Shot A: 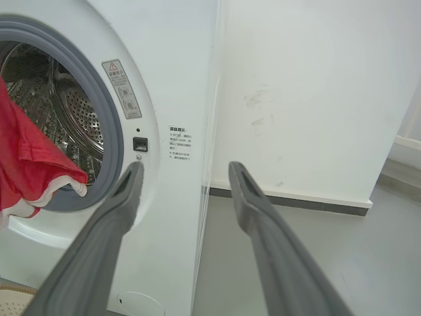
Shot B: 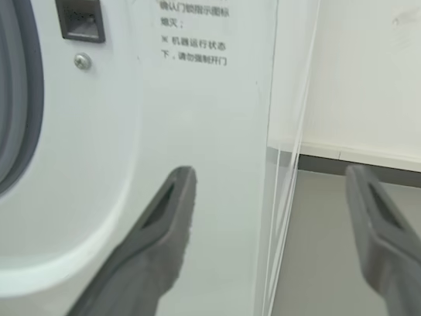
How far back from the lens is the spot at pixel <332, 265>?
Estimated at 66 cm.
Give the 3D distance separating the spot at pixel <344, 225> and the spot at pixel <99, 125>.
Best guess: 62 cm.
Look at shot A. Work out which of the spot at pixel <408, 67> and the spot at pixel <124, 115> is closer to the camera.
I'd say the spot at pixel <124, 115>.
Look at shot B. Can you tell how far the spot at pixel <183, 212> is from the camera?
Estimated at 10 cm.
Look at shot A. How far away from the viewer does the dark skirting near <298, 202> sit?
That's 101 cm.
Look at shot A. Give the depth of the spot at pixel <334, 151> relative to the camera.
It's about 91 cm away.
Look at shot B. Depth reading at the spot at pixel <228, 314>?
The depth is 27 cm.
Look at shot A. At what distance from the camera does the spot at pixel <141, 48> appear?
It's about 25 cm away.
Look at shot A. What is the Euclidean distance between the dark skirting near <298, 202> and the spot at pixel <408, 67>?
Close to 62 cm.
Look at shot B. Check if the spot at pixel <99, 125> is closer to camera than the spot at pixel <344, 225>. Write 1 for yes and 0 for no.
1
